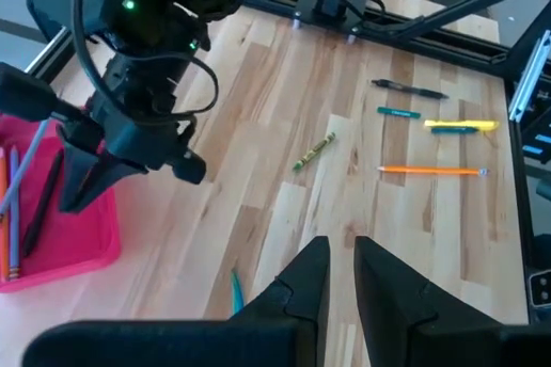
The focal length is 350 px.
Is the orange pencil @ (x=3, y=248) to the left of the robot's fingers? Yes or no?
Answer: yes
Is the dark pen @ (x=41, y=208) currently positioned right of the claw? Yes or no?
Answer: no
